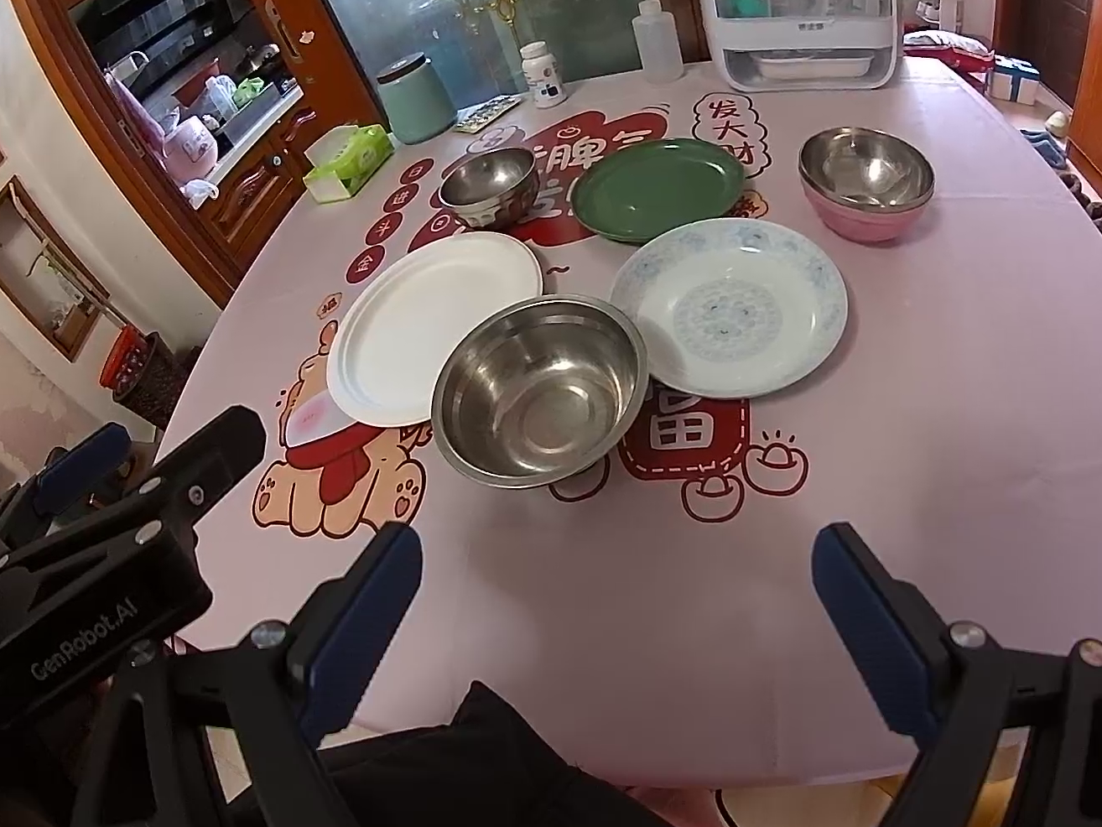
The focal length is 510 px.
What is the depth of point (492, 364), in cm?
37.8
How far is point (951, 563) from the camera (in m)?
0.249
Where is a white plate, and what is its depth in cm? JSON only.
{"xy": [397, 336], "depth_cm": 46.6}
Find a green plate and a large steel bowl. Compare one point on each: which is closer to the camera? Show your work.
Green plate: at (649, 189), depth ~ 49.9 cm
Large steel bowl: at (542, 389), depth ~ 38.6 cm
Depths: 38.6 < 49.9
Answer: large steel bowl
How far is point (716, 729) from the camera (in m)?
0.233
